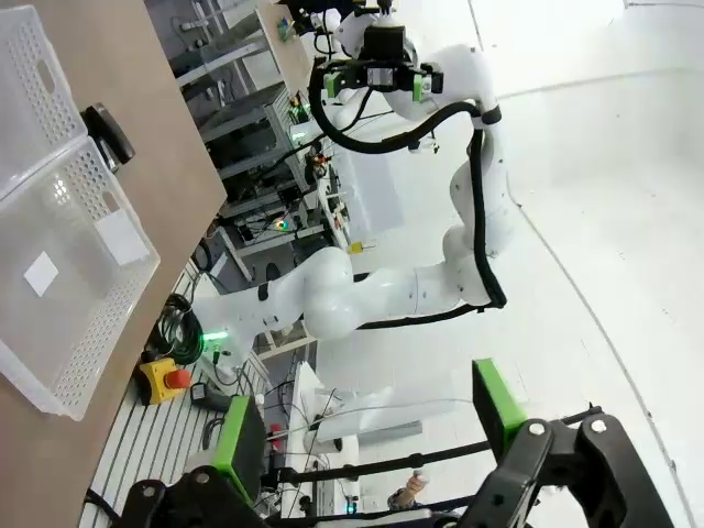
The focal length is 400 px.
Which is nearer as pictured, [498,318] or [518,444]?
[518,444]

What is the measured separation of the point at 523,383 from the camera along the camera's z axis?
2274 millimetres

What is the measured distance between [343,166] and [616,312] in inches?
82.57

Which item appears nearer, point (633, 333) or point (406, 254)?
point (633, 333)

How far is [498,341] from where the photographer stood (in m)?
2.612

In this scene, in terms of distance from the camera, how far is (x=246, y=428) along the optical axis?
0.128 meters

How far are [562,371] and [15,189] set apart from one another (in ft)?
8.719

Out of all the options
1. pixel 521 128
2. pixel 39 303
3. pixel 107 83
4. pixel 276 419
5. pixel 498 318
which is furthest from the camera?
pixel 521 128

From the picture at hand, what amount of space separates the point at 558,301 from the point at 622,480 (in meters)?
2.965

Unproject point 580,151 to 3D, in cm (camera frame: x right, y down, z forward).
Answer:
(240.8, -124.2, 347.6)

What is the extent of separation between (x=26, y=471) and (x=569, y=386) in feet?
8.363

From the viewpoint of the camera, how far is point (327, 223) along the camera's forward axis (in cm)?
244.6

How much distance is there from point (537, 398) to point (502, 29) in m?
3.042

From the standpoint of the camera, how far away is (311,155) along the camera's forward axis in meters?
2.419

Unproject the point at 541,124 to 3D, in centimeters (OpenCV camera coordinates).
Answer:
(191.1, -143.6, 338.4)

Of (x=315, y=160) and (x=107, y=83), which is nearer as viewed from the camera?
(x=107, y=83)

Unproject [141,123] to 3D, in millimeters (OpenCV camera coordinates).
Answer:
(-389, -283, 656)

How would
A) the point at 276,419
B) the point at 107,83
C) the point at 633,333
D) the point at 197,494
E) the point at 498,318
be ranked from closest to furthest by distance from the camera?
1. the point at 197,494
2. the point at 107,83
3. the point at 276,419
4. the point at 633,333
5. the point at 498,318

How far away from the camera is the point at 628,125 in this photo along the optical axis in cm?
321.5

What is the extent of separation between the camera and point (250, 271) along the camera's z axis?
273.9 cm

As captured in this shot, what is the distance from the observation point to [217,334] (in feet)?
2.758

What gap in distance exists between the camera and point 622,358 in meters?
2.065

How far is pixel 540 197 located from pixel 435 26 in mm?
1939
